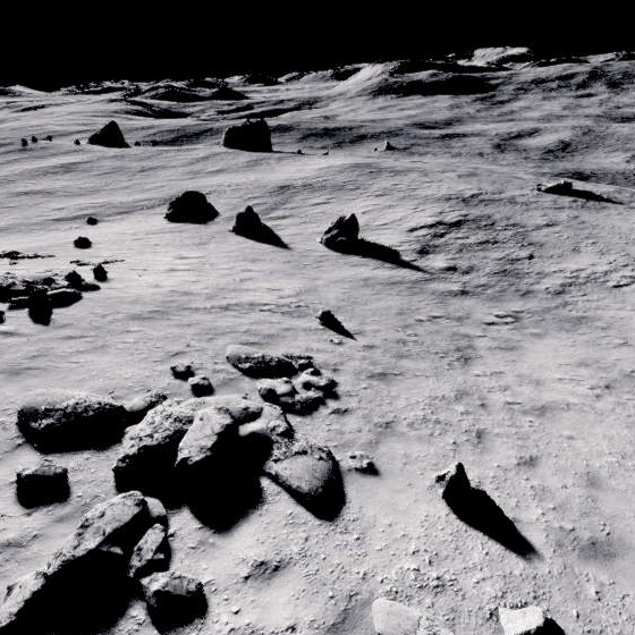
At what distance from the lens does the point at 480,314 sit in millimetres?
16503

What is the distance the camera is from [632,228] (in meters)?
29.0

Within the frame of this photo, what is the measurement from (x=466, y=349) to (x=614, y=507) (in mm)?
6804

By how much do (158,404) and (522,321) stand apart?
15.0 meters

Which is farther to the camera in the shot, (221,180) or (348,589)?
(221,180)

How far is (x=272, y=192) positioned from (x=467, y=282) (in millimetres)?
31233

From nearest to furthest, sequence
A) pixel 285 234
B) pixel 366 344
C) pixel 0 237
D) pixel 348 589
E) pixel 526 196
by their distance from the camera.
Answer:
pixel 348 589
pixel 366 344
pixel 285 234
pixel 0 237
pixel 526 196

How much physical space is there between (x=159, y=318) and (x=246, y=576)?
9.91 m

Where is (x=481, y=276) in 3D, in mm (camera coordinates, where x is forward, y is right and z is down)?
(21394, 9493, -2388)

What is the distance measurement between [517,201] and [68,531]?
41990 millimetres

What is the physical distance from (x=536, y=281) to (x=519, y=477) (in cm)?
1648

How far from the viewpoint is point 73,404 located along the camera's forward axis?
7.16 meters

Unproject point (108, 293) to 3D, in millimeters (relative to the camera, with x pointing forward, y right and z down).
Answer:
(14726, -8623, -998)

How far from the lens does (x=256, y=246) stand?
25.8 m

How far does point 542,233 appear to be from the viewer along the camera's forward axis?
28.1 m

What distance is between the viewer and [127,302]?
13894mm

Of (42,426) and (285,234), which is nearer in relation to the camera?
(42,426)

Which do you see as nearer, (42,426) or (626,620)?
(626,620)

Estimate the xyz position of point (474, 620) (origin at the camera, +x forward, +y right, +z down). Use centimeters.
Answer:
(464, 201, 389)

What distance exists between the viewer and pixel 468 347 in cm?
1343

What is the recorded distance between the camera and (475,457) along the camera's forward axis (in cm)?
781

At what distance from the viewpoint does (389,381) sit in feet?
34.6

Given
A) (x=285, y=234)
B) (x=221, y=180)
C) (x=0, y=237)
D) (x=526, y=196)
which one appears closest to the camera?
(x=285, y=234)
